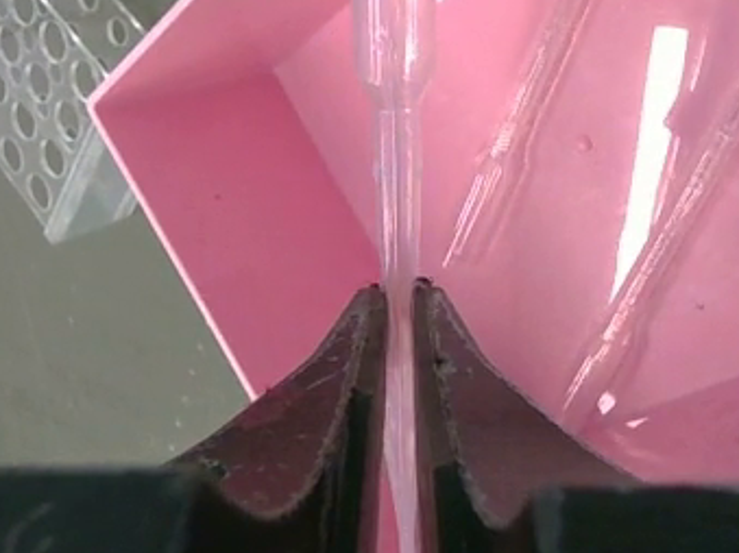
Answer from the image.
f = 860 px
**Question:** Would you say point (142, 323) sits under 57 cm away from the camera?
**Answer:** yep

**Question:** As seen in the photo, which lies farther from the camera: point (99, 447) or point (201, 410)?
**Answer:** From the camera's viewpoint, the farther of point (99, 447) and point (201, 410) is point (99, 447).

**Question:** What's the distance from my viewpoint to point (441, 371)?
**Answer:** Relative to the camera, point (441, 371) sits at a depth of 10.3 cm.

